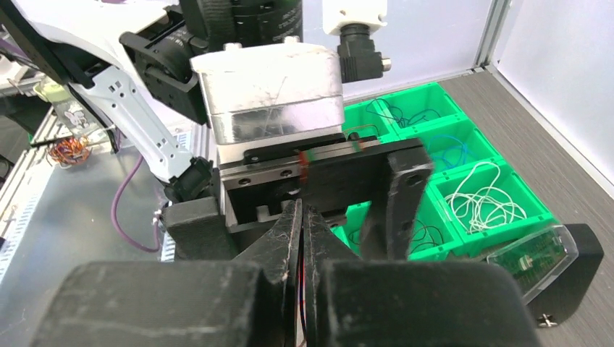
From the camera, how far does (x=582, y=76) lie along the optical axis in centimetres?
59.1

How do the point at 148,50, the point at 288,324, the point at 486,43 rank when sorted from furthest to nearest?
1. the point at 486,43
2. the point at 148,50
3. the point at 288,324

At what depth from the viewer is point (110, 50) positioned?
0.272 meters

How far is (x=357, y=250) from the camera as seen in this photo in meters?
0.564

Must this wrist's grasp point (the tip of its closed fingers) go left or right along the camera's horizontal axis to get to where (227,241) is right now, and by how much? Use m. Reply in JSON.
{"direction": "left", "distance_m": 0.034}

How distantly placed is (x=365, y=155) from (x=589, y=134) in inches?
27.30

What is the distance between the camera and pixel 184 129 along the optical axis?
2.741ft

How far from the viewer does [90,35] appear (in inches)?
10.90

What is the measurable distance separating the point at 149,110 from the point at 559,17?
0.778 meters

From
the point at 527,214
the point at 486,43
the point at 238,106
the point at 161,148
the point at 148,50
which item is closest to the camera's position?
the point at 238,106

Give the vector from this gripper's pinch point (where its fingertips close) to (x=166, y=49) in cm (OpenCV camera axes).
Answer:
(-9.7, -10.5, 6.9)

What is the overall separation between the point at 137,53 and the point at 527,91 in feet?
2.712

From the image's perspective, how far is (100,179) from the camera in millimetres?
768

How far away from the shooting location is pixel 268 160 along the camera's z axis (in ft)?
0.476

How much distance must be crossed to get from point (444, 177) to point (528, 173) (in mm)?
205

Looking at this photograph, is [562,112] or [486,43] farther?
[486,43]

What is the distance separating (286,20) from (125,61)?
6.55 inches

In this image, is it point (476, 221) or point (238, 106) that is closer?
point (238, 106)

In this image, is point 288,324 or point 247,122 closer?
point 288,324

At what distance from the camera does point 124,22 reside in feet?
0.827

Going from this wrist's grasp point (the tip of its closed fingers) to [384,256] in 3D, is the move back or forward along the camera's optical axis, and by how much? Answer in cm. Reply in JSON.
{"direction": "forward", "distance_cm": 2.8}

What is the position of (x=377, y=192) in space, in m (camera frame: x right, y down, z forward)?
(0.037, 0.010, 0.169)

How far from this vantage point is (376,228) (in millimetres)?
178

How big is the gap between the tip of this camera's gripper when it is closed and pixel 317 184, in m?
0.015

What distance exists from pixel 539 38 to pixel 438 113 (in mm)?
254

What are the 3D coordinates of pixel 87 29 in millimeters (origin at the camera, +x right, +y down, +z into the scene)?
(-195, -128, 273)

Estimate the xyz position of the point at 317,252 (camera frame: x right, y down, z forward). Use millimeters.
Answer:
(2, 22, 86)
